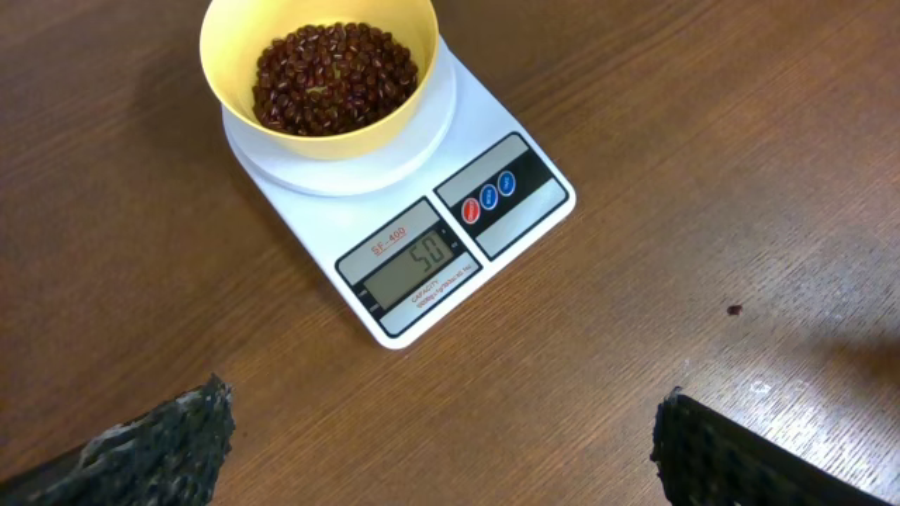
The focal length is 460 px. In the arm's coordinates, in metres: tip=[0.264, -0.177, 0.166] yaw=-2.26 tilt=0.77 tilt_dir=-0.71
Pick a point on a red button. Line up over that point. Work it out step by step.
Red button: at (470, 205)
Where the gripper would land: (440, 406)
Error right in the picture ≈ 0.015 m
Error up in the picture ≈ 0.116 m
Picture right, in the arm's axes = (cos(yaw), sin(yaw)) = (cos(-2.26), sin(-2.26)) = (-0.636, -0.772)
Picture up, in the arm's axes = (-sin(yaw), cos(yaw)) = (0.772, -0.636)
Move = error right × picture right + error up × picture up = 0.015 × (-0.636, -0.772) + 0.116 × (0.772, -0.636) = (0.080, -0.085) m
New position = tip + move = (0.264, -0.177) + (0.080, -0.085) = (0.344, -0.262) m
Distance to move = √(0.080² + (-0.085)²) = 0.117 m
Lined up to begin with (within 0.02 m)? 0.117 ≥ 0.02, so no
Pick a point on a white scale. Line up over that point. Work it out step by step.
White scale: at (414, 217)
Where the gripper would land: (440, 406)
Error right in the picture ≈ -0.018 m
Error up in the picture ≈ 0.107 m
Picture right, in the arm's axes = (cos(yaw), sin(yaw)) = (cos(-2.26), sin(-2.26)) = (-0.636, -0.772)
Picture up, in the arm's axes = (-sin(yaw), cos(yaw)) = (0.772, -0.636)
Move = error right × picture right + error up × picture up = -0.018 × (-0.636, -0.772) + 0.107 × (0.772, -0.636) = (0.094, -0.054) m
New position = tip + move = (0.264, -0.177) + (0.094, -0.054) = (0.358, -0.231) m
Distance to move = √(0.094² + (-0.054)²) = 0.108 m
Lined up to begin with (within 0.02 m)? 0.108 ≥ 0.02, so no
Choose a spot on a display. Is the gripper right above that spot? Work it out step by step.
Display: at (416, 264)
Where the gripper would land: (440, 406)
Error right in the picture ≈ -0.016 m
Error up in the picture ≈ 0.079 m
Picture right, in the arm's axes = (cos(yaw), sin(yaw)) = (cos(-2.26), sin(-2.26)) = (-0.636, -0.772)
Picture up, in the arm's axes = (-sin(yaw), cos(yaw)) = (0.772, -0.636)
Move = error right × picture right + error up × picture up = -0.016 × (-0.636, -0.772) + 0.079 × (0.772, -0.636) = (0.071, -0.038) m
New position = tip + move = (0.264, -0.177) + (0.071, -0.038) = (0.335, -0.215) m
Distance to move = √(0.071² + (-0.038)²) = 0.081 m
Lined up (within 0.02 m)? 0.081 ≥ 0.02, so no
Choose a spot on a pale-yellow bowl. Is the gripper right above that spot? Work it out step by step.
Pale-yellow bowl: at (242, 21)
Where the gripper would land: (440, 406)
Error right in the picture ≈ -0.113 m
Error up in the picture ≈ 0.198 m
Picture right, in the arm's axes = (cos(yaw), sin(yaw)) = (cos(-2.26), sin(-2.26)) = (-0.636, -0.772)
Picture up, in the arm's axes = (-sin(yaw), cos(yaw)) = (0.772, -0.636)
Move = error right × picture right + error up × picture up = -0.113 × (-0.636, -0.772) + 0.198 × (0.772, -0.636) = (0.225, -0.039) m
New position = tip + move = (0.264, -0.177) + (0.225, -0.039) = (0.489, -0.216) m
Distance to move = √(0.225² + (-0.039)²) = 0.228 m
Lined up (within 0.02 m)? 0.228 ≥ 0.02, so no
